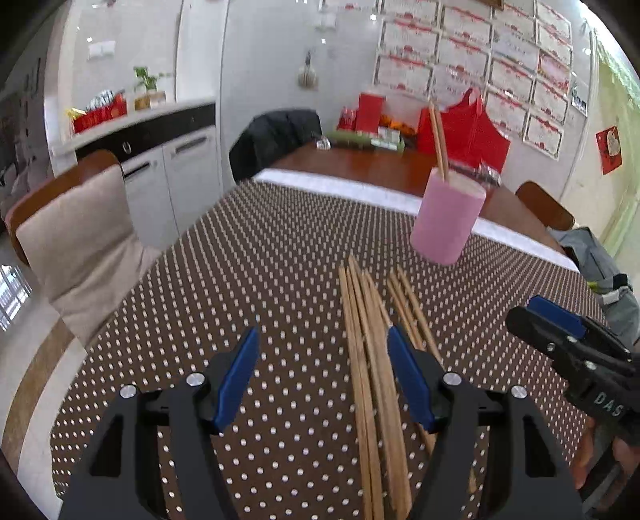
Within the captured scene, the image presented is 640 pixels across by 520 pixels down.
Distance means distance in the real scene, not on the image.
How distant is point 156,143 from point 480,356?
49.06 inches

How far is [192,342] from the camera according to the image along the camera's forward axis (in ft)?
0.600

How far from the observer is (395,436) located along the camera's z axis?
14.2cm

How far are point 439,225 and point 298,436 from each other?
276 millimetres

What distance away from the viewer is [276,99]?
41.05 inches

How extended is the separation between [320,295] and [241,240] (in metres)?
0.128

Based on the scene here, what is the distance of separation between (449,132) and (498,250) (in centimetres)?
71.4

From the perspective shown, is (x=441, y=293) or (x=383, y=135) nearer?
(x=441, y=293)

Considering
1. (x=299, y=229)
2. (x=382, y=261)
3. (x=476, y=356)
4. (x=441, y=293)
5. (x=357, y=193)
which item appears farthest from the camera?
(x=357, y=193)

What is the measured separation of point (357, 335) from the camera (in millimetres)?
206

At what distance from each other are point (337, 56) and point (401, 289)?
1176 millimetres

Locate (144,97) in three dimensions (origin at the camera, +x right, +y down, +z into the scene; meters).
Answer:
(-0.764, -0.730, 0.651)

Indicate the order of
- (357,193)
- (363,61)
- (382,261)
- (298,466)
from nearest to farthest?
1. (298,466)
2. (382,261)
3. (357,193)
4. (363,61)

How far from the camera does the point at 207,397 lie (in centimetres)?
6.6

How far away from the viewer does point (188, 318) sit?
0.654ft

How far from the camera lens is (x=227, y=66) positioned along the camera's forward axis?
0.938m

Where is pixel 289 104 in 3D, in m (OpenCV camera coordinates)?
(-0.165, -0.834, 1.053)

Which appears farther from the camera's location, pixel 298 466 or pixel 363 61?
pixel 363 61

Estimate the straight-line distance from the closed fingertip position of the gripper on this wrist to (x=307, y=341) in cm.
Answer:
7.8

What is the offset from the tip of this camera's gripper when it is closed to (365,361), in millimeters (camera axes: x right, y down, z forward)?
(35, 41, 57)

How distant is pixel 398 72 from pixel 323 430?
1276 millimetres

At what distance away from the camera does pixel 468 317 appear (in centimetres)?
24.0

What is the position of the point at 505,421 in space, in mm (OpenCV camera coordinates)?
(60, 51, 52)

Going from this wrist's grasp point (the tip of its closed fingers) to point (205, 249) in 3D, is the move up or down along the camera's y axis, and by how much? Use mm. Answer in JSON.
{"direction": "up", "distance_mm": 57}

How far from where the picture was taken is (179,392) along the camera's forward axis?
2.49 inches

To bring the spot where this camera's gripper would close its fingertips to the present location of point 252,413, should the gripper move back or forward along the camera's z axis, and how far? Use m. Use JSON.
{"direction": "forward", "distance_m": 0.019}

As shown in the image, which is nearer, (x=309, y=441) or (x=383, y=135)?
(x=309, y=441)
